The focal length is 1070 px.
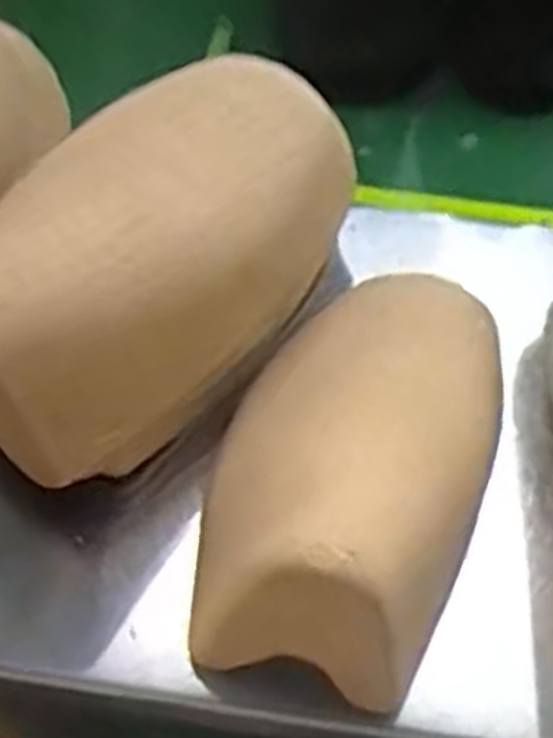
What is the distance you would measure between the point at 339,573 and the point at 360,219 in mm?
228

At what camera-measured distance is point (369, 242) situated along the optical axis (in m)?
0.509

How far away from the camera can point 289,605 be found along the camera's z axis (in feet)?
1.107

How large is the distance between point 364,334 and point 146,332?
0.291 ft

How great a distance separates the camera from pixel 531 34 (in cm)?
55.5

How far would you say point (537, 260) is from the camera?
1.715 ft

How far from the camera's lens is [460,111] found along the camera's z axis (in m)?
0.568

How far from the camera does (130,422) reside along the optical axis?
1.295 feet

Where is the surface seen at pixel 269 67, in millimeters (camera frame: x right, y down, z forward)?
(-2, -108, 399)

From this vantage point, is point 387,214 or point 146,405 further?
point 387,214

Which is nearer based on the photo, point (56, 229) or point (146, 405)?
point (56, 229)

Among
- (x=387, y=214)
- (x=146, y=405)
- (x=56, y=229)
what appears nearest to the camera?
(x=56, y=229)

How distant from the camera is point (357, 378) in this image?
396 millimetres

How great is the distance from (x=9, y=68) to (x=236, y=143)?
0.098 metres

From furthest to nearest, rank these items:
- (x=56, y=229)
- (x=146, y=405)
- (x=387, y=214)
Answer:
(x=387, y=214) → (x=146, y=405) → (x=56, y=229)

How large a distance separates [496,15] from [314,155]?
193 mm

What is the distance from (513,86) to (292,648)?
1.127 feet

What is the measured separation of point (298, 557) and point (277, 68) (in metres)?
0.181

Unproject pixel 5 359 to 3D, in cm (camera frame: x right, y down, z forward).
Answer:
(-8.6, -0.2, 35.0)

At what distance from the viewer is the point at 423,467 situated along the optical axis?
14.34 inches

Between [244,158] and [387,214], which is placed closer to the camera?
[244,158]

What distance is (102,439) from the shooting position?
1.283 ft

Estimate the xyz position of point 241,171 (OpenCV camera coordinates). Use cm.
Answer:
(-1.2, -6.9, 39.2)
